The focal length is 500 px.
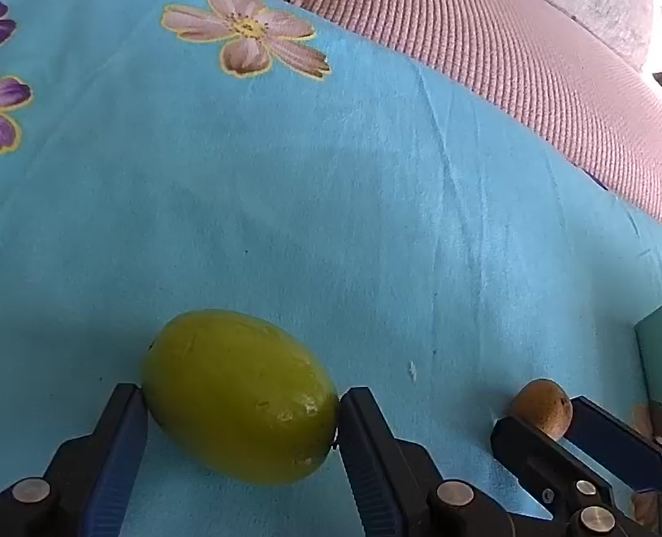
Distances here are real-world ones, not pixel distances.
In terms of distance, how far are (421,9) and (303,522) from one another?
1.255 ft

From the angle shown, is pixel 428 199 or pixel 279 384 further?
pixel 428 199

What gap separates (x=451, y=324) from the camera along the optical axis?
0.187m

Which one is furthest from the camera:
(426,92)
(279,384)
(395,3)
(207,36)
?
(395,3)

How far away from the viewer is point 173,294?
0.142m

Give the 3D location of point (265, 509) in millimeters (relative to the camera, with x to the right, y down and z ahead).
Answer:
(-15, 65, 121)

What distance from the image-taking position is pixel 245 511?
0.390 feet

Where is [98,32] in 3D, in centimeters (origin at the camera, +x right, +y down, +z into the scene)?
(-10.0, -10.7, 18.7)

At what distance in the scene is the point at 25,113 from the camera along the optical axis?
0.489 feet

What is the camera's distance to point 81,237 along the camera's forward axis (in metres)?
0.137

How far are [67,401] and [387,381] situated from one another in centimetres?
9.8

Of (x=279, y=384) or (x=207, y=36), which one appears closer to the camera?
(x=279, y=384)

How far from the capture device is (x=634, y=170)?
1.308 feet

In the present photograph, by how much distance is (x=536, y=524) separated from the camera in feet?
0.250

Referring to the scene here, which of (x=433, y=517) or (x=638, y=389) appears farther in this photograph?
(x=638, y=389)

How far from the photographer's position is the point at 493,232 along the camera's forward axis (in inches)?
9.04

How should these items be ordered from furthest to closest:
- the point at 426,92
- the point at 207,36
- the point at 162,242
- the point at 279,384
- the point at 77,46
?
1. the point at 426,92
2. the point at 207,36
3. the point at 77,46
4. the point at 162,242
5. the point at 279,384

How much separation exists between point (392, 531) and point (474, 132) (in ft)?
0.789

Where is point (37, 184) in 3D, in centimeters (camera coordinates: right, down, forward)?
(-9.3, -2.8, 13.8)

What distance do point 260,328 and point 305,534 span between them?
6.0 centimetres

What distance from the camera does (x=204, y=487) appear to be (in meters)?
0.117

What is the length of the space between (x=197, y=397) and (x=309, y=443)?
0.087ft

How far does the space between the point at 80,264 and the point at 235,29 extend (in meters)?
0.157
